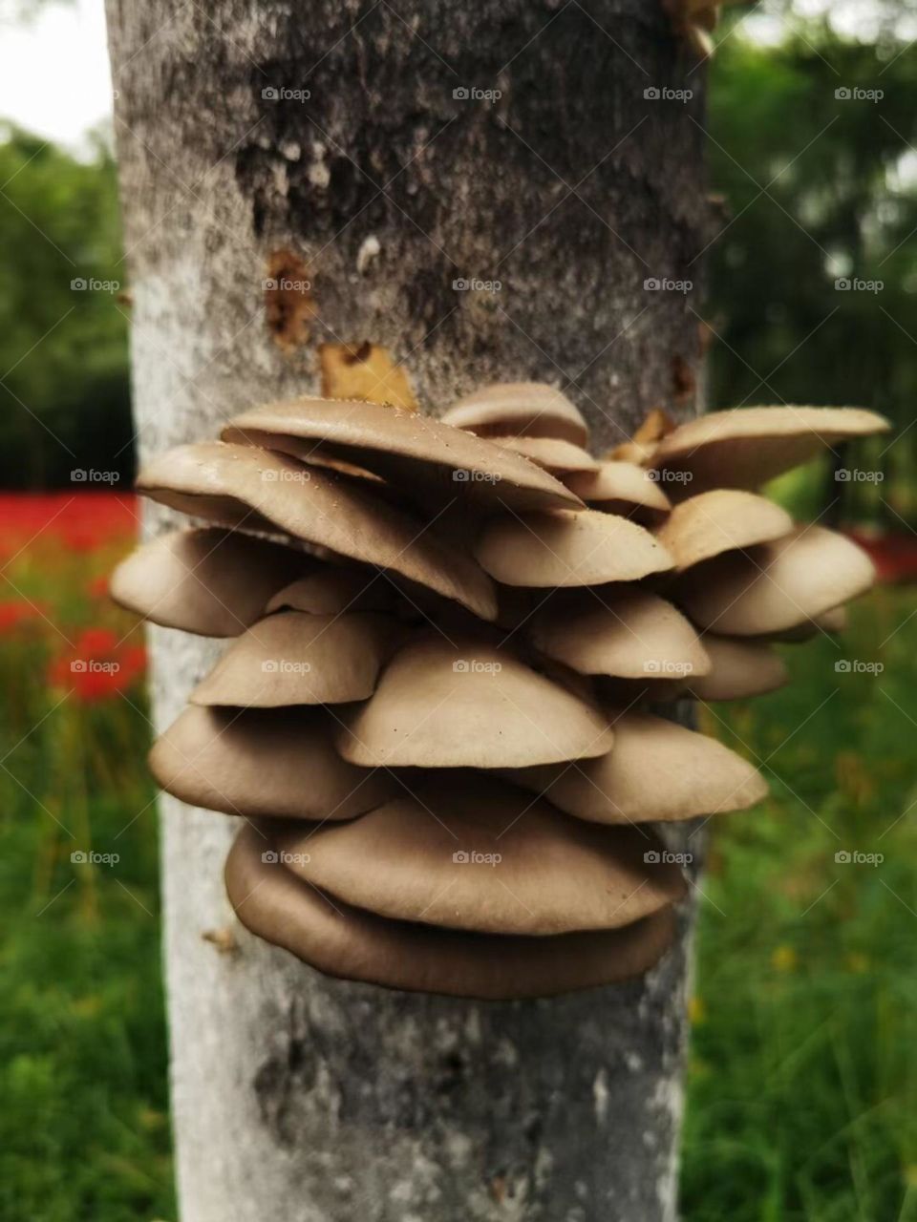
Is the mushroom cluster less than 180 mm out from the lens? No
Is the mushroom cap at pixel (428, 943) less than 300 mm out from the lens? No
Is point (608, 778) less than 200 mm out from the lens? No
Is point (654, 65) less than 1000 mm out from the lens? Yes
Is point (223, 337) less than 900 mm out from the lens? Yes
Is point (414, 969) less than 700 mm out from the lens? Yes
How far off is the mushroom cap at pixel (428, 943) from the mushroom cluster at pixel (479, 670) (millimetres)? 72 mm
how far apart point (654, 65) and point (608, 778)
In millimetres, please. 208 mm
